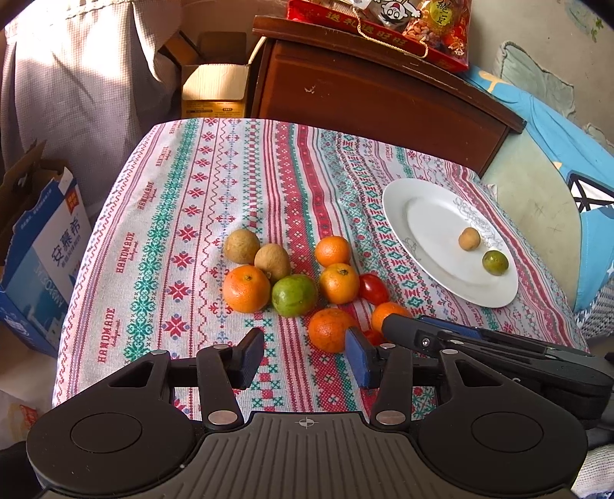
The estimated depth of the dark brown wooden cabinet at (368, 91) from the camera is 35.6 centimeters.
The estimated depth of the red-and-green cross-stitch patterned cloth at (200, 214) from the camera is 24.0 centimeters.
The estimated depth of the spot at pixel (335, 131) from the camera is 40.5 centimeters.
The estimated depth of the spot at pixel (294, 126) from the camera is 36.0 centimeters.
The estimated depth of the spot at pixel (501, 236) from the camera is 36.7 centimeters.
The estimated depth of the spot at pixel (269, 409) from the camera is 15.5 centimeters.
